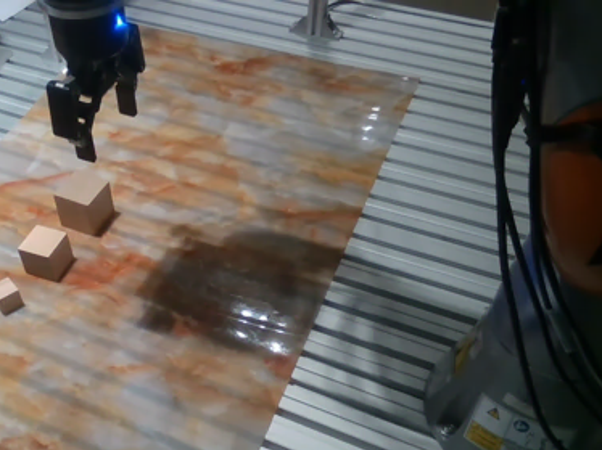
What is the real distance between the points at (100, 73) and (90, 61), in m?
0.018
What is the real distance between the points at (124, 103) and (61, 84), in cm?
13.7
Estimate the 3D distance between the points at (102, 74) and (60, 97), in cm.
5.4
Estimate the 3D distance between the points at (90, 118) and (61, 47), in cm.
7.6
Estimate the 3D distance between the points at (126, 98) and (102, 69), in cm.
9.1
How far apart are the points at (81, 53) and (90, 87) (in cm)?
4.1
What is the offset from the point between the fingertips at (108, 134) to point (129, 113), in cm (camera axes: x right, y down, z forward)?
2.1, -2.9, 2.3
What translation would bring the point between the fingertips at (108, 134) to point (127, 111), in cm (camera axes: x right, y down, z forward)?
2.0, -3.1, 2.2
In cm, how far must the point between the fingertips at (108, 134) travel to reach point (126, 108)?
4.3
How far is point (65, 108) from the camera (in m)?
0.733
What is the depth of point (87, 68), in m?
0.737
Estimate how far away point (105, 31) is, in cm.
70.7
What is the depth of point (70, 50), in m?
0.722
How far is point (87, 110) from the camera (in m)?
0.761
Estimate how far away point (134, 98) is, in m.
0.840
